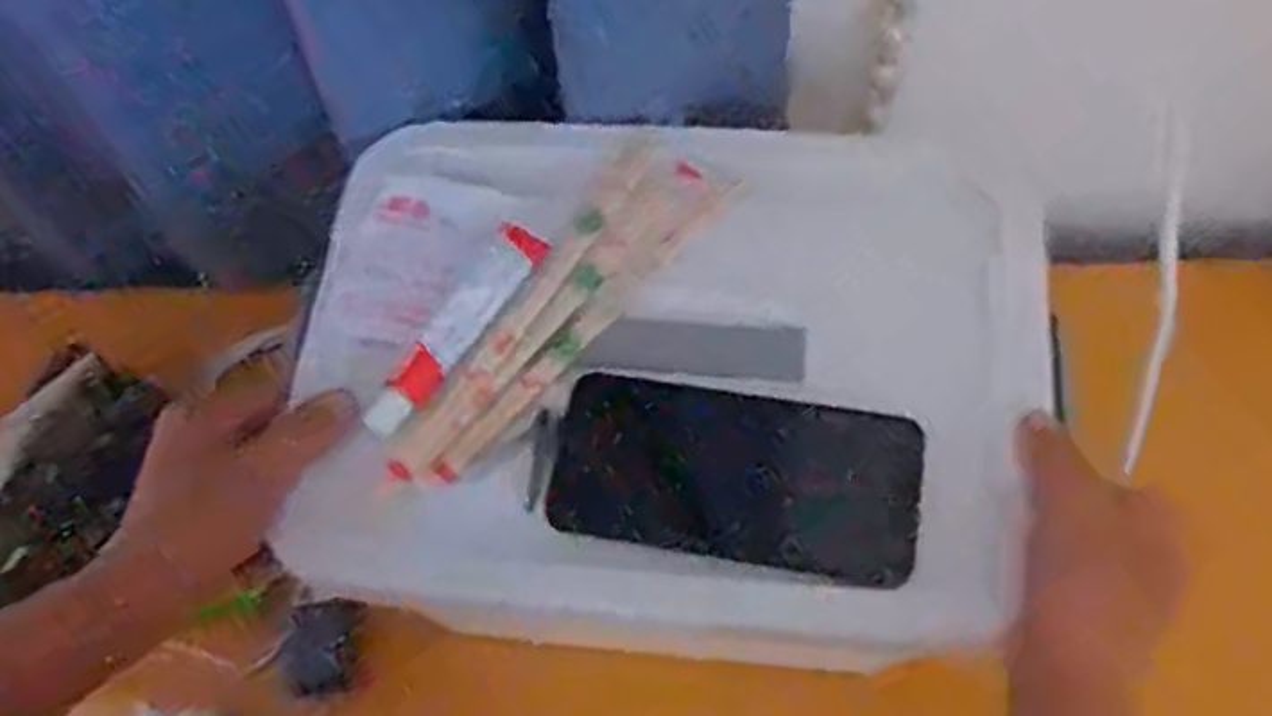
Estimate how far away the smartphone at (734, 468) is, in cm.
43.5
